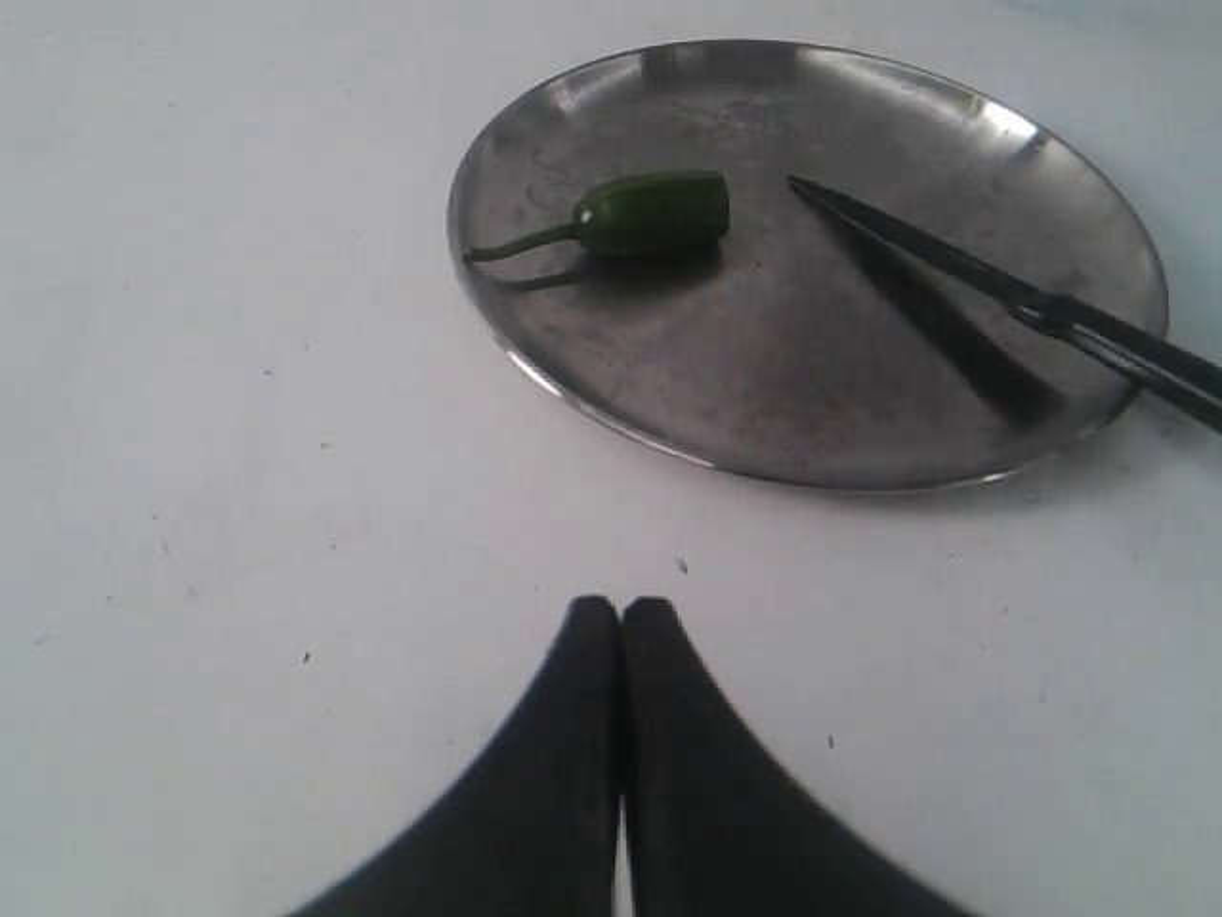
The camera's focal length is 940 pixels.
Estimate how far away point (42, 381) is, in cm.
27.9
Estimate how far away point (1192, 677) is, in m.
0.236
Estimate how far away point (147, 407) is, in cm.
27.4
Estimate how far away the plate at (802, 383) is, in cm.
32.6
